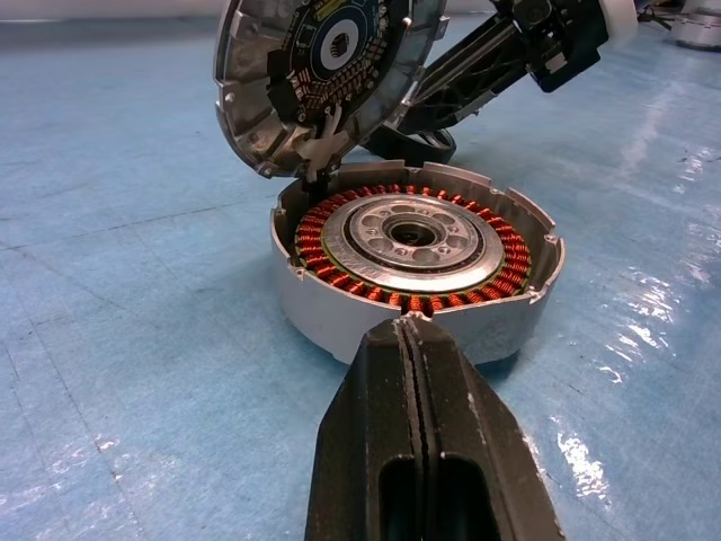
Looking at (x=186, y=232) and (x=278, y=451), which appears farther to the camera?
(x=186, y=232)

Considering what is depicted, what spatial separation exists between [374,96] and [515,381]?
4.44 inches

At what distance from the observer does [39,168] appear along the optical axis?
0.217m

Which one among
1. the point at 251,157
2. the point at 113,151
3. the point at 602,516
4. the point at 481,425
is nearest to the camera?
the point at 481,425

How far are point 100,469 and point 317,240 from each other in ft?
0.281

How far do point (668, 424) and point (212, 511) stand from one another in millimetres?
130

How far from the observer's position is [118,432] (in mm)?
115

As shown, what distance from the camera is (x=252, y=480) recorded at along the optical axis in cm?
10.9

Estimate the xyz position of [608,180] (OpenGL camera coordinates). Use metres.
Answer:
(0.149, 0.056, -0.265)

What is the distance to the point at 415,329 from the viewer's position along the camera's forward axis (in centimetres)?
8.7

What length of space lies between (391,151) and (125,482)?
0.197m

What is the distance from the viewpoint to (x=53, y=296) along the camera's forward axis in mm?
151

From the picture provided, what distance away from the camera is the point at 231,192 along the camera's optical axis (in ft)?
0.712

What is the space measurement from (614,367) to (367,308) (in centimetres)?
9.2

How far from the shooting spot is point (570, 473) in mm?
116

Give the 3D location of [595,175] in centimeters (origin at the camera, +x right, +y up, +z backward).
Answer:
(14.3, 6.0, -26.9)

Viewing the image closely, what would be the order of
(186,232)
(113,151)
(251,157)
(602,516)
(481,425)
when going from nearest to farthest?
(481,425)
(602,516)
(251,157)
(186,232)
(113,151)

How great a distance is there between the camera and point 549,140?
30.4 centimetres

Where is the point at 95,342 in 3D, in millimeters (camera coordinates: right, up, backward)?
(-83, -21, -137)

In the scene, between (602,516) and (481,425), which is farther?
(602,516)

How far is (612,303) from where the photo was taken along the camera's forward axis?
0.176 metres

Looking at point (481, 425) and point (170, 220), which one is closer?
point (481, 425)

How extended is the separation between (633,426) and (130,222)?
200 mm
